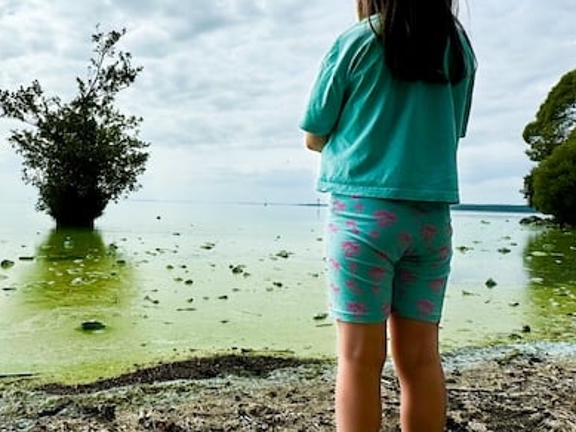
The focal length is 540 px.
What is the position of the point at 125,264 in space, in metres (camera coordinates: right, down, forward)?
(-3.03, 0.90, 9.72)

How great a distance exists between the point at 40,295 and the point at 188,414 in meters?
4.38

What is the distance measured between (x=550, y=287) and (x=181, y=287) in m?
5.15

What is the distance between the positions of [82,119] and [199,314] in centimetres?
1540

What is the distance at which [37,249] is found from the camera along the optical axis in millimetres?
11252

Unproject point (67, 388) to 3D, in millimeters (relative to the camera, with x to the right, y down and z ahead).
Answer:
(-1311, 1033, 3074)

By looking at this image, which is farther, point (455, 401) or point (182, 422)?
point (455, 401)

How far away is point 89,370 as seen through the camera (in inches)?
143

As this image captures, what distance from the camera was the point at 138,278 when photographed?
7969 mm

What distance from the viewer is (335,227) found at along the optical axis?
6.19 feet

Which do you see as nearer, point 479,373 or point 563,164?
point 479,373

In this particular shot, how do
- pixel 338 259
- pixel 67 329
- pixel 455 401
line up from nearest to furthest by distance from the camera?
pixel 338 259 → pixel 455 401 → pixel 67 329

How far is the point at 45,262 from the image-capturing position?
918 centimetres

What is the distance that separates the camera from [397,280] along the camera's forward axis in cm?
194

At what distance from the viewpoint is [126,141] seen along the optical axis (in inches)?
768

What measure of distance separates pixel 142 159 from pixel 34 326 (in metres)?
15.8

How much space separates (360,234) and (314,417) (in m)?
1.30

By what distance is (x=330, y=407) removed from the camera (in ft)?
9.57

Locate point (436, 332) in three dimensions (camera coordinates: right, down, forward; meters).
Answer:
(0.47, 0.38, 1.99)

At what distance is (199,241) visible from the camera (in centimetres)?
1570

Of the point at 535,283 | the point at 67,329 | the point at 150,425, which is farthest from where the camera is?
the point at 535,283

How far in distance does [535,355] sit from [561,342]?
2.75 feet

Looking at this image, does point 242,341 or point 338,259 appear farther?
point 242,341
